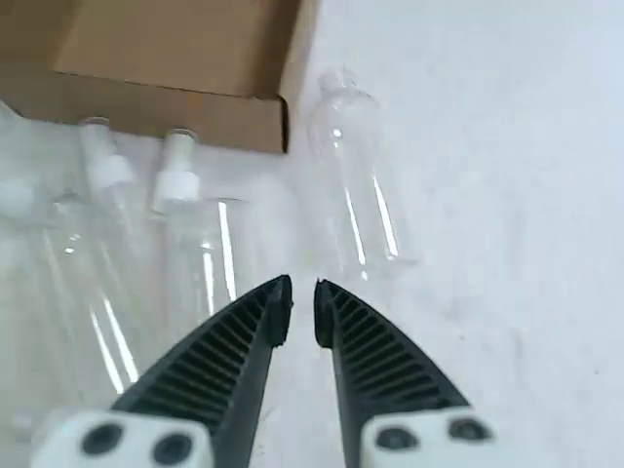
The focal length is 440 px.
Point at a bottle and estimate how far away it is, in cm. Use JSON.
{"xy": [371, 241], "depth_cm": 23.4}
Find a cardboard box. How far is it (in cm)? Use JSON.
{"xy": [211, 67], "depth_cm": 28.3}
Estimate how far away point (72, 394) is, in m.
0.201
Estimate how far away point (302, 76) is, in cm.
26.2
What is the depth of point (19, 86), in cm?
22.3
